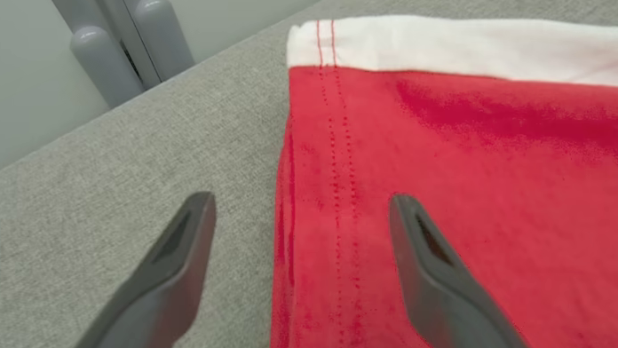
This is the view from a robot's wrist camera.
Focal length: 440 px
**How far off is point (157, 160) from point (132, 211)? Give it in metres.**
0.028

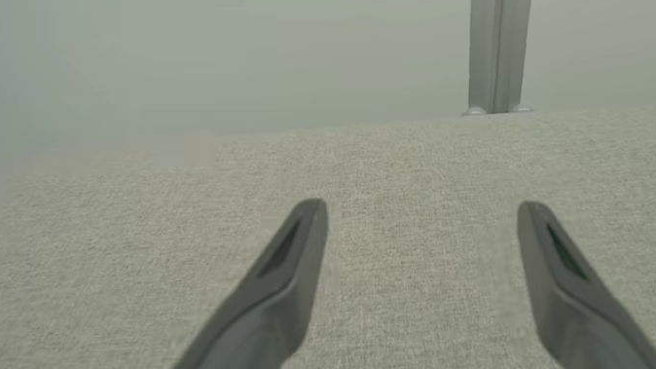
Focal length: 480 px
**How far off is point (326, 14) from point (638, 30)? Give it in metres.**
0.421

